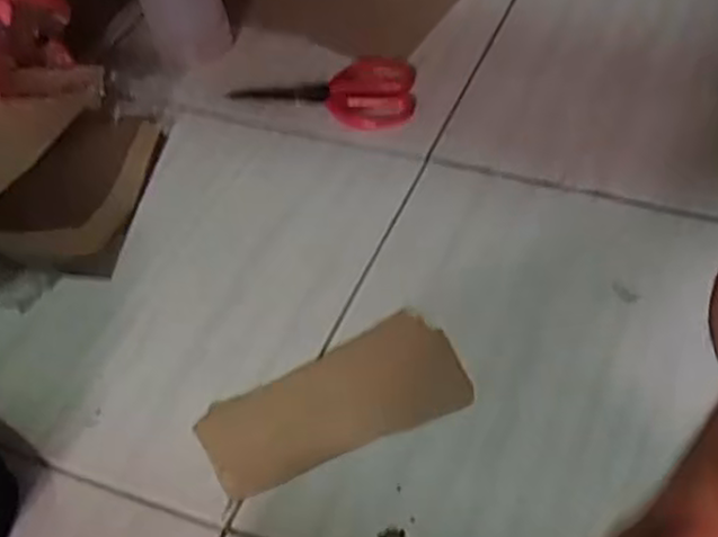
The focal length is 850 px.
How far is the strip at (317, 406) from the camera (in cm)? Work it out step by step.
Edge pixels: (213, 469), (454, 350)
Actual span ≈ 20.4 cm
Apparent span = √((454 − 213)² + (469 − 350)²) = 269 px
Distance = focal length × actual span ÷ apparent span = 850 × 20.4 ÷ 269 = 64.5 cm
